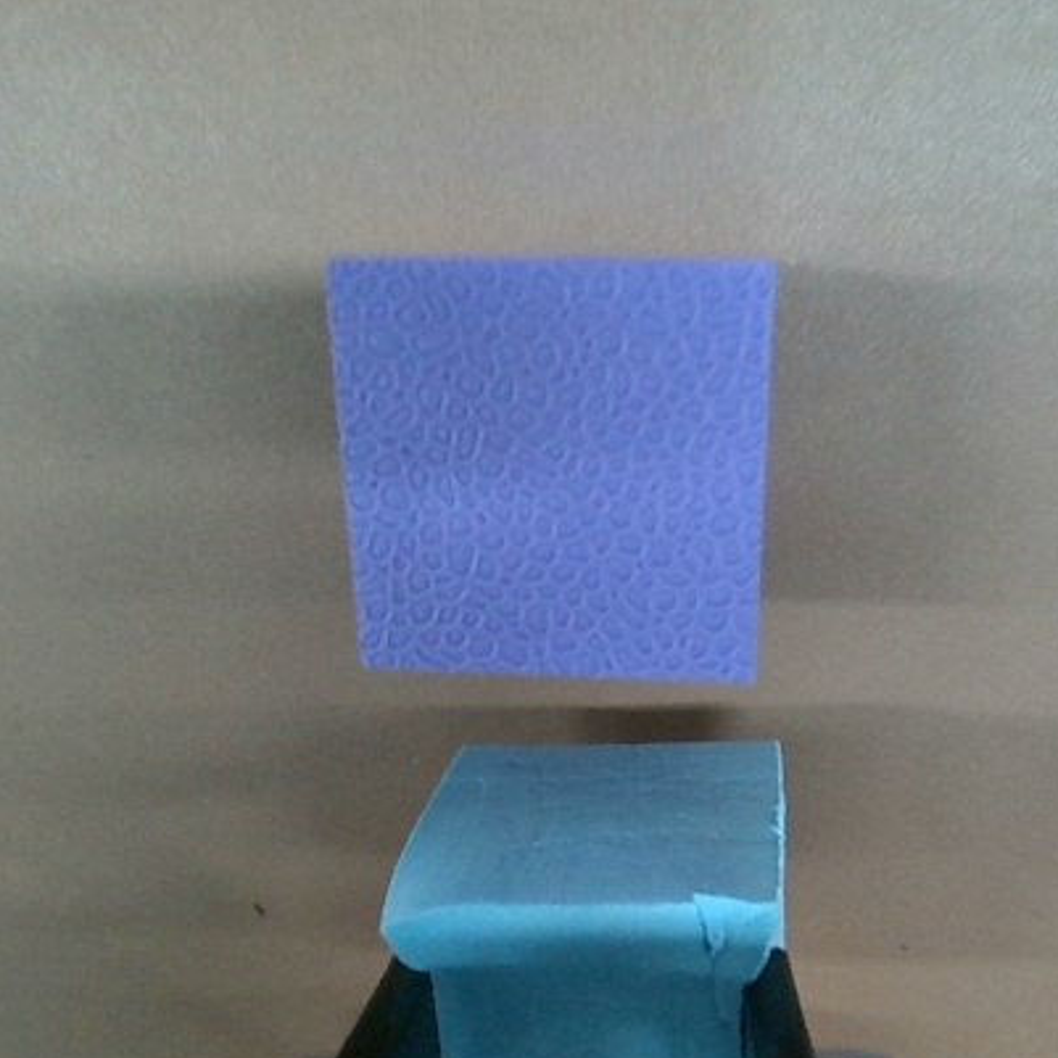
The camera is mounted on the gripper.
Wider than 0.03m? I mean the purple block at column 555, row 420. (Y/N)
Y
At what distance from the camera does the purple block at column 555, row 420 appear? Use a full sentence.
By my estimate, the purple block at column 555, row 420 is 0.144m from the camera.
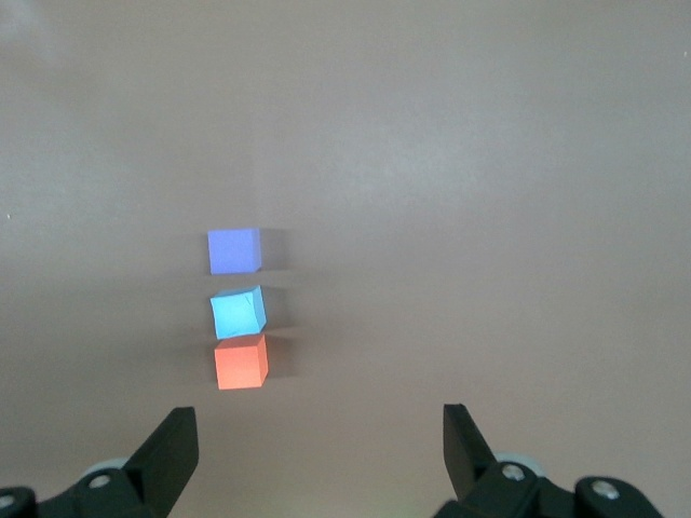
Wider than 0.038m? I mean the sky-blue block at column 239, row 308. (Y/N)
Y
At what distance from the camera does the sky-blue block at column 239, row 308 appear? Use a full sentence.
By my estimate, the sky-blue block at column 239, row 308 is 0.584m from the camera.
